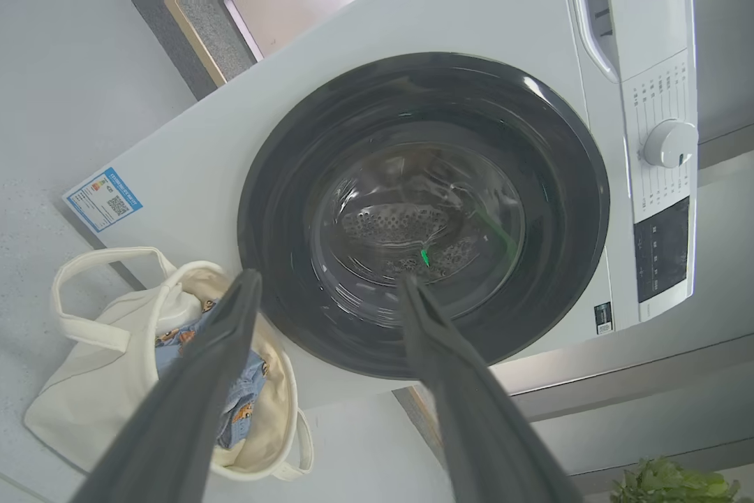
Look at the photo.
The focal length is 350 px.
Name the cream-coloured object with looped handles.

A fabric bag

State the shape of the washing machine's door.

The washing machine's door is round.

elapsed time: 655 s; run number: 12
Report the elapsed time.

655 s

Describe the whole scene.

A white front-loading washing machine with a dark round door fills much of the view, which is tilted sideways. A cream bag holding blue patterned fabric and a white container sits on the pale floor beside it. Two dark gripper fingers reach in from the bottom edge, and something green and leafy shows in the lower right corner.

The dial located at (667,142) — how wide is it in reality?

6.2 cm

